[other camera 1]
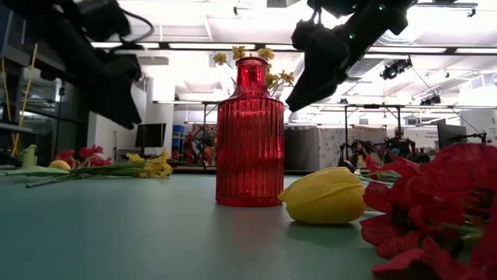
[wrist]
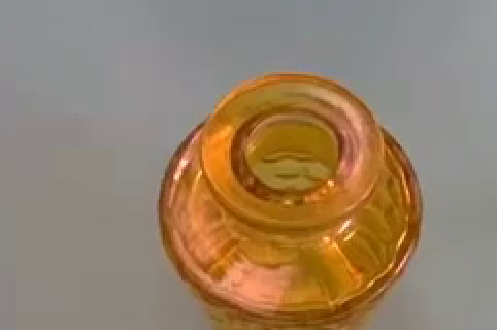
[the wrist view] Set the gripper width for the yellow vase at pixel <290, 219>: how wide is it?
0.063 m
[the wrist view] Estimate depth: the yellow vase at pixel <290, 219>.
0.156 m
